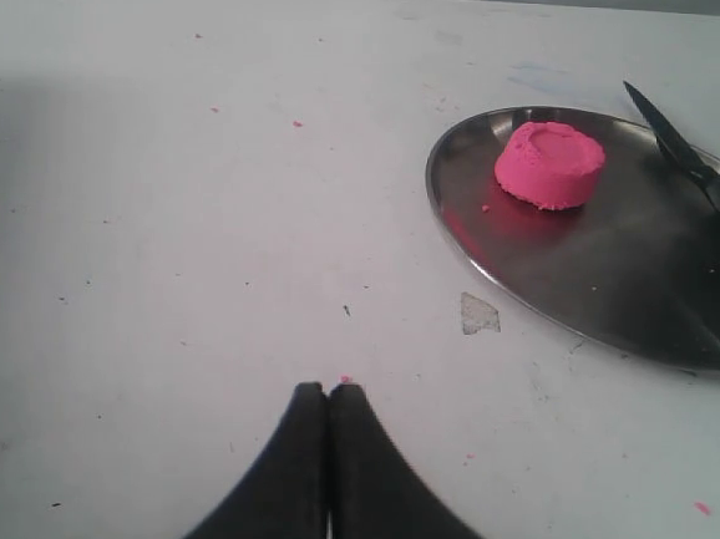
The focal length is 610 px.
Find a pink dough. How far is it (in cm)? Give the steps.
Location: (548, 167)
Edges: (509, 144), (595, 187)
Size in pixels = √((595 - 509)² + (187 - 144)²) = 96 px
Physical size ≈ 6.2 cm
Distance from the camera = focal length · physical size / size in pixels = 610 · 6.2 / 96 = 39.4 cm
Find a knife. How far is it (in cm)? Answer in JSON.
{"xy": [675, 148], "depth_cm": 47.7}
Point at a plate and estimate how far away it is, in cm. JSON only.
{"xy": [623, 268], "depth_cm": 37.8}
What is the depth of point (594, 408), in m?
0.297
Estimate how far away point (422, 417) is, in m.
0.280
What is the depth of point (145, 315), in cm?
30.3
